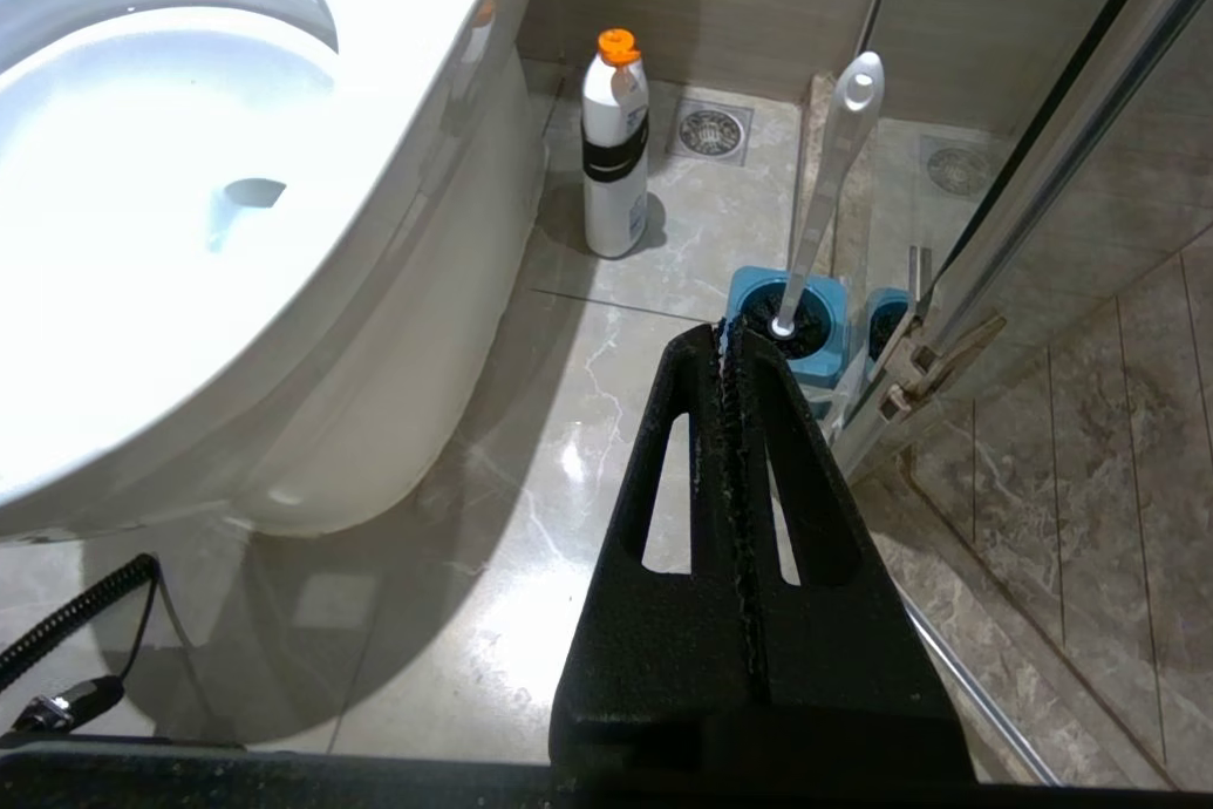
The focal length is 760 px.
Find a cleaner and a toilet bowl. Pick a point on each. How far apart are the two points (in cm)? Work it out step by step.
Cleaner: at (618, 77), depth ≈ 64.5 cm
Toilet bowl: at (205, 142), depth ≈ 59.1 cm
Difference across the image ≈ 32.9 cm
Depth difference = 64.5 − 59.1 = 5.4 cm
Distance = √(difference across the image² + depth difference²) = √(32.9² + 5.4²) = 33.3 cm
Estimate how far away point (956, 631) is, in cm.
62.8
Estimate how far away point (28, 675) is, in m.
0.655
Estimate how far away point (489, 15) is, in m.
0.481
